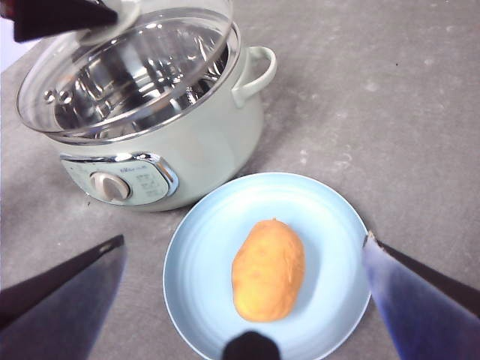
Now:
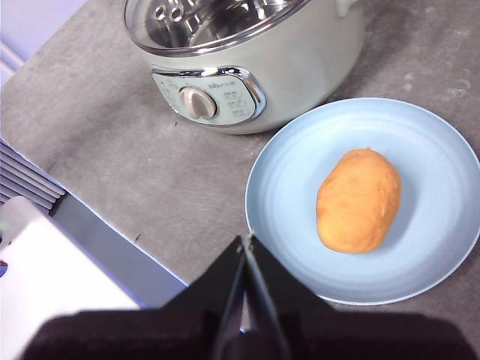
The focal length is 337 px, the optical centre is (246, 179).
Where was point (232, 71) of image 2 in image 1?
[143, 156]
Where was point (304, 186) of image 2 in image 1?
[222, 258]
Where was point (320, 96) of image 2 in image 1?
[230, 172]
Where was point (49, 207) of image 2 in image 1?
out of view
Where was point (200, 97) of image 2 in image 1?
[112, 181]
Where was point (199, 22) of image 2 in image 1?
[111, 108]
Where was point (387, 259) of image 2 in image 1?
[300, 323]
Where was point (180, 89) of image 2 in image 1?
[90, 174]
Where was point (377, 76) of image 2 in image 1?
[278, 152]
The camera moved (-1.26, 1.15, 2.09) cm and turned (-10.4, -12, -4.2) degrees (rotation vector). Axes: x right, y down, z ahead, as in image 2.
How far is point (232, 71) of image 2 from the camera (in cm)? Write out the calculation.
Same point in image 1: (143, 156)
Lens distortion: small
Without the rotation = (143, 156) rotated by (10.4, 12, 4.2) degrees = (219, 90)
Shift in y = 90 - 71 = 19 px
Pixels from centre = 90 - 179 = -89 px
Depth = (focal length · move down - pixels from centre · move ahead) / shift = (337 · 1.15 - (-89) · 2.09) / 19 = (387.55 - (-186.01)) / 19 = 573.56 / 19 = 30.2 cm
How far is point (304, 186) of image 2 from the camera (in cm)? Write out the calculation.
Same point in image 1: (222, 258)
Lens distortion: small
Without the rotation = (222, 258) rotated by (10.4, 12, 4.2) degrees = (289, 196)
Shift in x = 289 - 304 = -15 px
Pixels from centre = 289 - 246 = 43 px
Depth = (focal length · move right - pixels from centre · move ahead) / shift = (337 · (-1.26) - 43 · 2.09) / (-15) = (-424.62 - 89.87) / (-15) = -514.49 / (-15) = 34.3 cm
